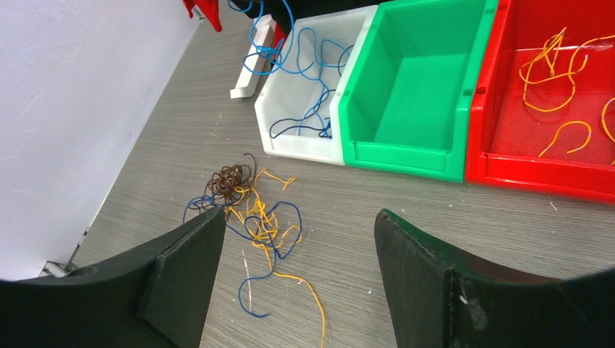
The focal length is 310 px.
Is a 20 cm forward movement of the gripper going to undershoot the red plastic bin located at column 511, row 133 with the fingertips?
nope

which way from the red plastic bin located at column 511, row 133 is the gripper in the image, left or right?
left

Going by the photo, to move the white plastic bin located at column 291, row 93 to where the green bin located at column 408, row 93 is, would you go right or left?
right

